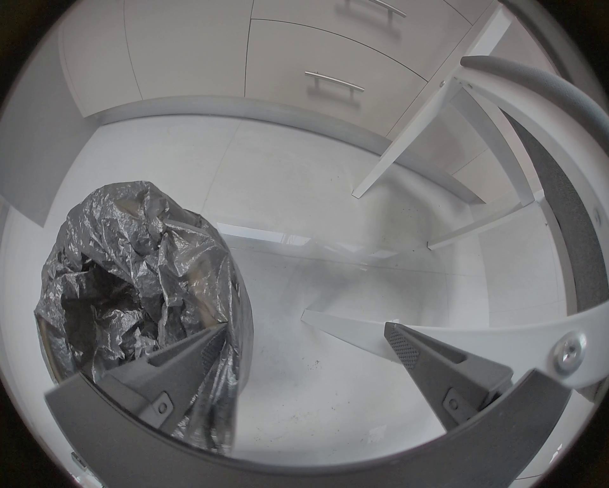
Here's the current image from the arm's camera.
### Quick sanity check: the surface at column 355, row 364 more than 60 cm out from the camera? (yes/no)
No.

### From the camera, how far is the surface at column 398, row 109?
34.6 cm.

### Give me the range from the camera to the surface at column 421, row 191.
59.3 cm.

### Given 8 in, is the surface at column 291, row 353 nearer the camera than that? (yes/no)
No.

